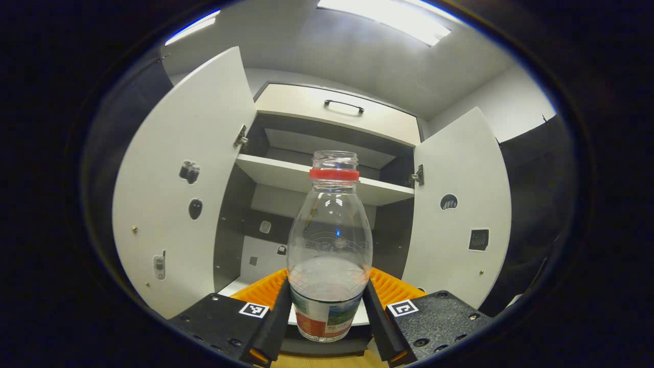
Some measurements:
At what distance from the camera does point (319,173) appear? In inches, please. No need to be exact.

It's roughly 4 in from the lens.

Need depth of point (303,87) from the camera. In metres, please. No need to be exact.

Close to 0.39 m.

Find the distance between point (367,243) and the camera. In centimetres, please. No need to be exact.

Close to 9 cm.

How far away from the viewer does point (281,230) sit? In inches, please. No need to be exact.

The depth is 22 in.

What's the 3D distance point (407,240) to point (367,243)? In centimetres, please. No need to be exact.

Approximately 36 cm.

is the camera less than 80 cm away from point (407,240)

yes

